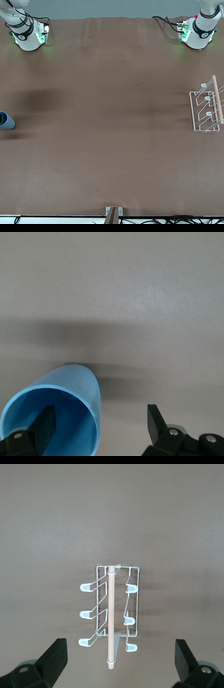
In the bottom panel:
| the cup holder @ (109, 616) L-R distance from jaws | 42mm to the left |
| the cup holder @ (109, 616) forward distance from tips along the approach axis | 256mm |
